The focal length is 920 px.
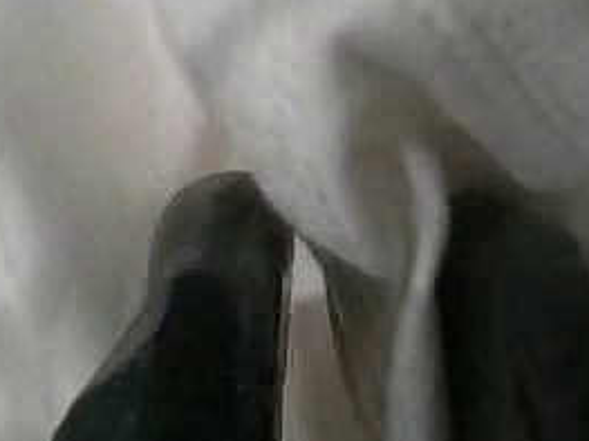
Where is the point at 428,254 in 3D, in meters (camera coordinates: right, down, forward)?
(0.011, 0.003, 0.073)

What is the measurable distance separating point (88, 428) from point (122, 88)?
62 mm

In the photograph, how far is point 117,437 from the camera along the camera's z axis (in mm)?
62

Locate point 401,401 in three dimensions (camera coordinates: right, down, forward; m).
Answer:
(0.009, 0.015, 0.076)

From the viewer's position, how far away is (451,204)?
74 mm

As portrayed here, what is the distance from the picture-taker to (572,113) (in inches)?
3.03

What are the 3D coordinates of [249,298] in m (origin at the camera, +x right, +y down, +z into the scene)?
(-0.004, 0.006, 0.070)

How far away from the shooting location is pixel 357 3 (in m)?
0.071

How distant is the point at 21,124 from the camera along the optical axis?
0.403 ft

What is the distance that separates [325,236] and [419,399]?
0.051ft

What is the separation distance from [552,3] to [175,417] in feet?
0.145

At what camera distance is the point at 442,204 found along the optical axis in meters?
0.074

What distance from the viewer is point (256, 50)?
0.243 feet

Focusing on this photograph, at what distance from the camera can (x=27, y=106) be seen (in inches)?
4.86

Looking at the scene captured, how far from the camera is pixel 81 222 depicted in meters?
0.118
